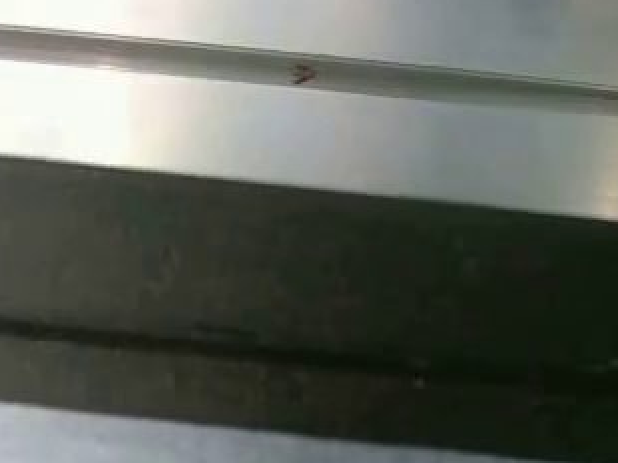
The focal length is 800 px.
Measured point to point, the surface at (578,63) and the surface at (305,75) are 76 mm apart.
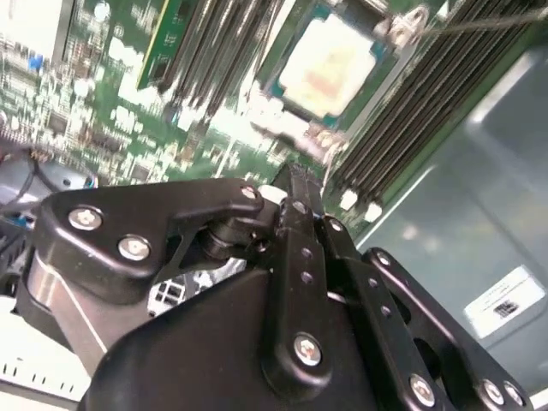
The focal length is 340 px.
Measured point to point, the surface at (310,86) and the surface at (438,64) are 74 mm apart.
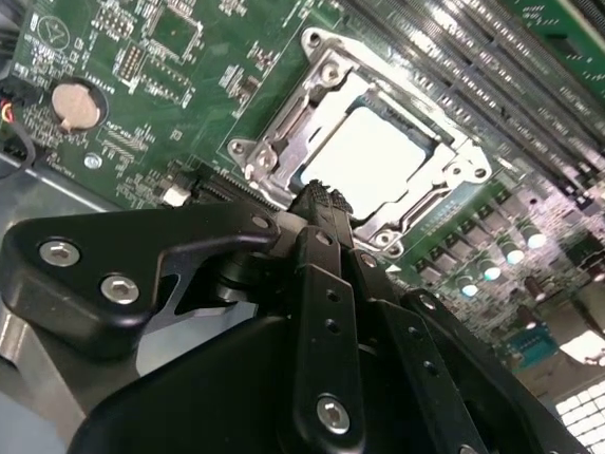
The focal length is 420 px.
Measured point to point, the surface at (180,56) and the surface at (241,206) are 89 mm apart.
